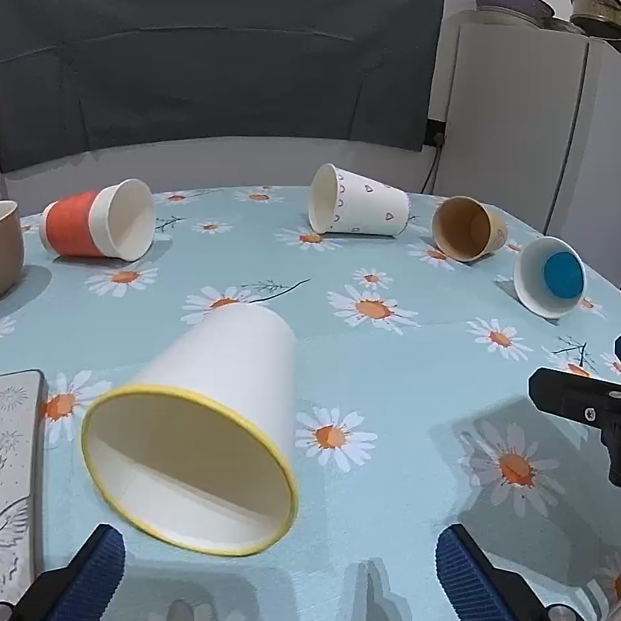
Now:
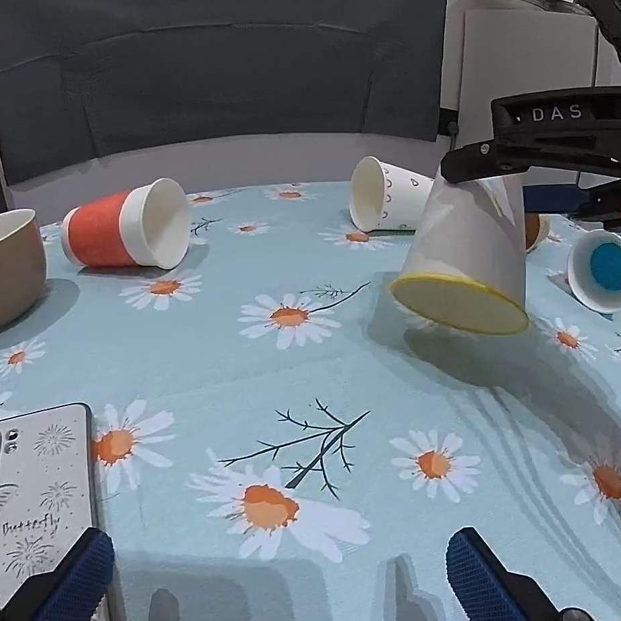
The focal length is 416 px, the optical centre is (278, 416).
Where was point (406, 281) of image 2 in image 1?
moved
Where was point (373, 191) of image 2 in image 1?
[329, 195]
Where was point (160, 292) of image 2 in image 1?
[120, 281]
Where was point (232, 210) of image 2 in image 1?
[200, 210]
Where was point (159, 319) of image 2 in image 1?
[115, 305]
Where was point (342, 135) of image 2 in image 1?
[327, 141]
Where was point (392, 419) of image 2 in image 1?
[299, 397]
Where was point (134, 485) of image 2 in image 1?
[70, 438]
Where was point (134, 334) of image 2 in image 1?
[91, 316]
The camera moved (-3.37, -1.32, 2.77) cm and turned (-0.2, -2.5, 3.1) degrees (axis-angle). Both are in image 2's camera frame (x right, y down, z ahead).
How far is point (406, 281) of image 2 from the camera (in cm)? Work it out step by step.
In image 1: it moved, so can't triangulate
Depth by eye ~ 19.0 cm
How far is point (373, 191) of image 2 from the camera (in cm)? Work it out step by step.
In image 1: (329, 195)
Lens distortion: too large to triangulate
Depth by eye ~ 34.0 cm
